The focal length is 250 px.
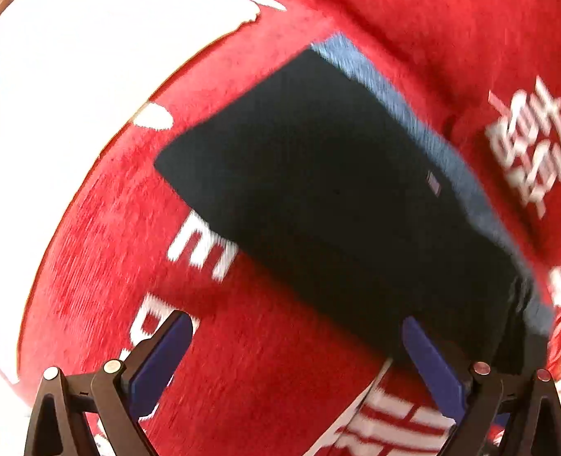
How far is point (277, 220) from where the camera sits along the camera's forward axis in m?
0.143

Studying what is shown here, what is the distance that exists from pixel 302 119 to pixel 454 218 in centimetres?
16.3

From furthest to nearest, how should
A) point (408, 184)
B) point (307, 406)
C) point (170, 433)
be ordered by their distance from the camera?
1. point (408, 184)
2. point (307, 406)
3. point (170, 433)

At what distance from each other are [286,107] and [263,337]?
0.144m

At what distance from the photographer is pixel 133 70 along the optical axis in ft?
0.410

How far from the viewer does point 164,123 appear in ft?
0.429

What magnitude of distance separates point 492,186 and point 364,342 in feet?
0.962

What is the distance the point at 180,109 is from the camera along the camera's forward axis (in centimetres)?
13.4

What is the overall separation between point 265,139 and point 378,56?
0.186 m

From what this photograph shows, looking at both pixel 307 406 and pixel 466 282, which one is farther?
pixel 466 282

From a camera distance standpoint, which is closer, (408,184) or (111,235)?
(111,235)

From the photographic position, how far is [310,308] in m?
0.147

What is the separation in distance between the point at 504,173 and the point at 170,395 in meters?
0.429

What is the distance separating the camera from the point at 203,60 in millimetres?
142

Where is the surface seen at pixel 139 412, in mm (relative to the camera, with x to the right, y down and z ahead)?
(-45, 56, 53)

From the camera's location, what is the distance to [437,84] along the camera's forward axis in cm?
21.5

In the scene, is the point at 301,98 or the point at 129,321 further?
the point at 301,98

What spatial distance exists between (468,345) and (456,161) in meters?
0.185

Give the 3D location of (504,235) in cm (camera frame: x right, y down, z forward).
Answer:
(28.3, 0.5, 22.7)

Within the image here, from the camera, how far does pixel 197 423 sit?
0.384 ft

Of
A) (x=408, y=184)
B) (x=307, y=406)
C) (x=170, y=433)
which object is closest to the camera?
(x=170, y=433)

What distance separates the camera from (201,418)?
0.389ft

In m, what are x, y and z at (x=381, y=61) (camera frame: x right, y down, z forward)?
(0.104, -0.179, 0.211)
